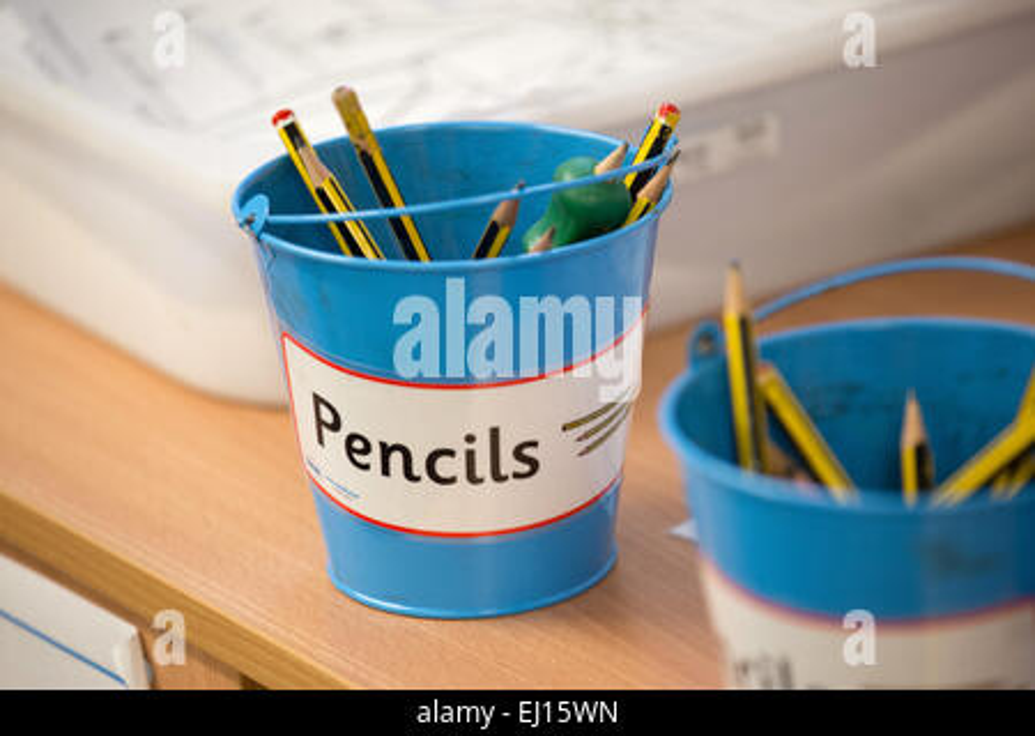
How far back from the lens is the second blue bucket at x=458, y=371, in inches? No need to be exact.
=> about 27 inches
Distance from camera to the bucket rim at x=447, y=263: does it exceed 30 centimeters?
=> yes
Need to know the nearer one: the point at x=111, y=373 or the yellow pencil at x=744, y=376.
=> the yellow pencil at x=744, y=376
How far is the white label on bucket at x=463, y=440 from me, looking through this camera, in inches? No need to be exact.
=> about 27 inches
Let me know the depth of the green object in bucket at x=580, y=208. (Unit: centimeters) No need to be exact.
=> about 67 centimeters
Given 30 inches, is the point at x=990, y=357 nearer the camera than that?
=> yes
